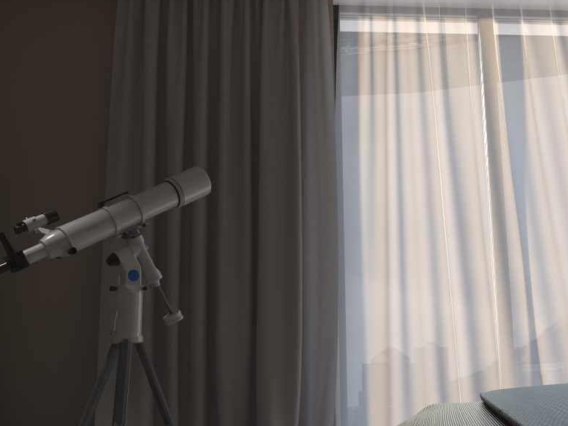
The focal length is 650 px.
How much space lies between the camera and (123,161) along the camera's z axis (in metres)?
3.09

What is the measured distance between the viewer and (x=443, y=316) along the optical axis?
113 inches

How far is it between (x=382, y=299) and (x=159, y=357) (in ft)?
3.33

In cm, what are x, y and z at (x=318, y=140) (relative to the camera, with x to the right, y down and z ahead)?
(17, -34, 304)

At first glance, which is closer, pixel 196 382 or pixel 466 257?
pixel 196 382

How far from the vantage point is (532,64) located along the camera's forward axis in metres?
3.19

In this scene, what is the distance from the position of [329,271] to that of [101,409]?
1.11 m

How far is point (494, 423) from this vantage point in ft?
2.72

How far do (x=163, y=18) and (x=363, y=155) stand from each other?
1177 mm

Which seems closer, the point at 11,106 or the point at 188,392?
the point at 188,392

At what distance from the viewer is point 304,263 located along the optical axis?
9.77 feet

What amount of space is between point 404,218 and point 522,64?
39.3 inches

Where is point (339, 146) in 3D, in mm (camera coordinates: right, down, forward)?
(267, -320, 3099)

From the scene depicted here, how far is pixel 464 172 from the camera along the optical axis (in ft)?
9.87

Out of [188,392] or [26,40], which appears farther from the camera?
[26,40]

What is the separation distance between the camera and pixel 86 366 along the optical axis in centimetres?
301

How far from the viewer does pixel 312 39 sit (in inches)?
124

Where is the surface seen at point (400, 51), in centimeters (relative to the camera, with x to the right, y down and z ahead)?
(58, -80, 317)

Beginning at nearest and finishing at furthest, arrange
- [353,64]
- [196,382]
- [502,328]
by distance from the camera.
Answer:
1. [196,382]
2. [502,328]
3. [353,64]

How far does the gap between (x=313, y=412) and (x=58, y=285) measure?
1.29m

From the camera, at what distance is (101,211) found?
2.31 meters

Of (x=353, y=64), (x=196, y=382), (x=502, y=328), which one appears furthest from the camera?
(x=353, y=64)

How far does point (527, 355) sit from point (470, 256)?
0.52 metres
